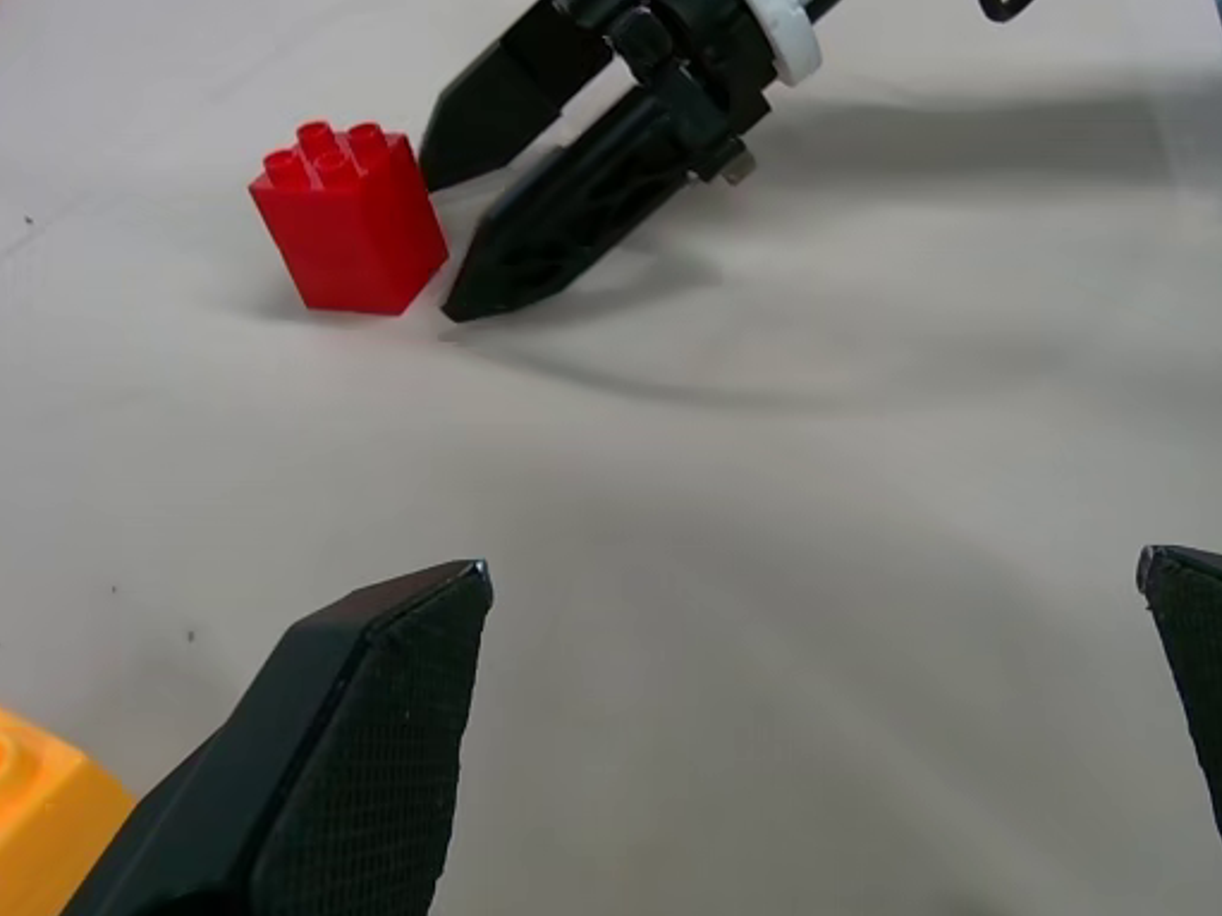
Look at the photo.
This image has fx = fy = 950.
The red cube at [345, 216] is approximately 0.043 m in width.
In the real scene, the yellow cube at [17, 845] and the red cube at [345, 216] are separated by 0.174 m, point to point.
